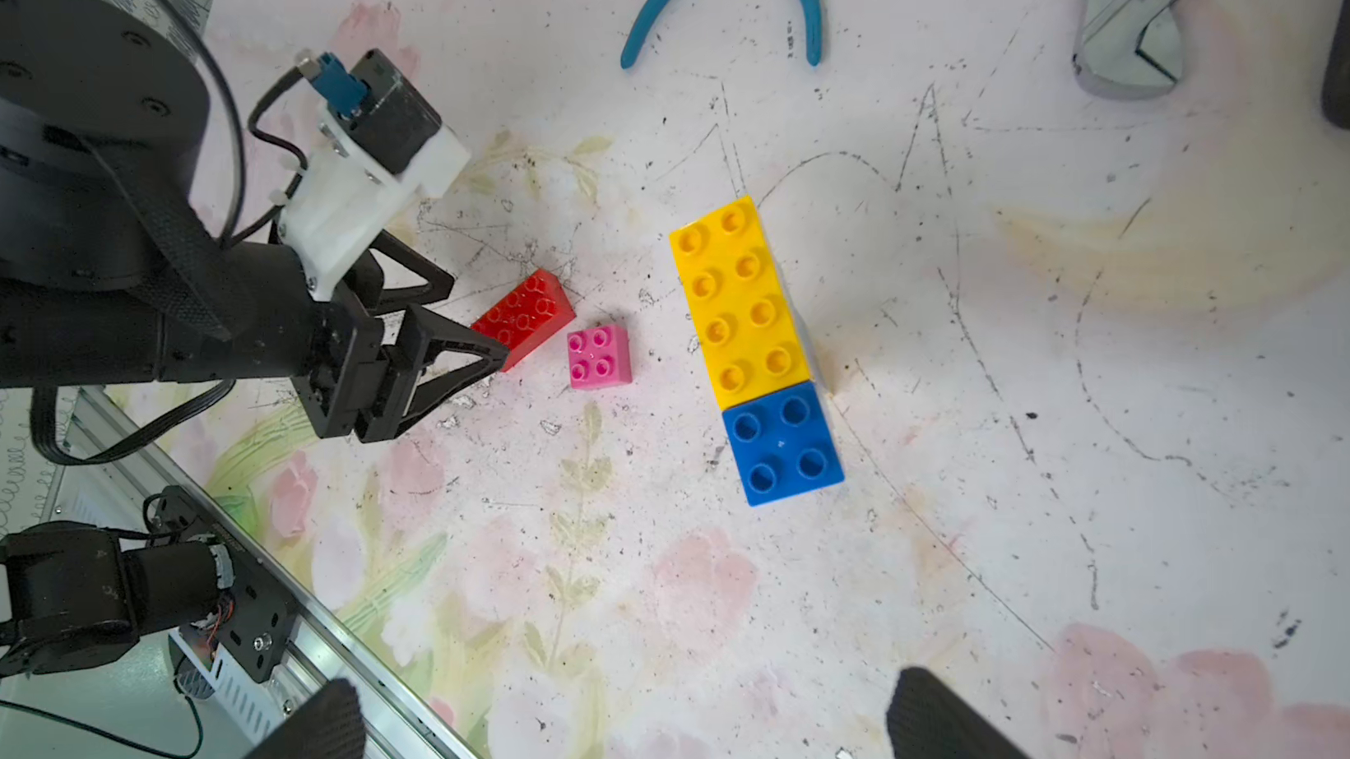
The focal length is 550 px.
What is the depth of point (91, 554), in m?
0.392
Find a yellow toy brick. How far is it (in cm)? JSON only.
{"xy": [755, 358], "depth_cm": 18.6}
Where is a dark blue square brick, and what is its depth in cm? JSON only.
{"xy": [783, 447], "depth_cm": 18.1}
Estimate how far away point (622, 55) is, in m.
0.338
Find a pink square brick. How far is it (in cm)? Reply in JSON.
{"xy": [596, 348], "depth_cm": 32.1}
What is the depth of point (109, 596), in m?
0.387
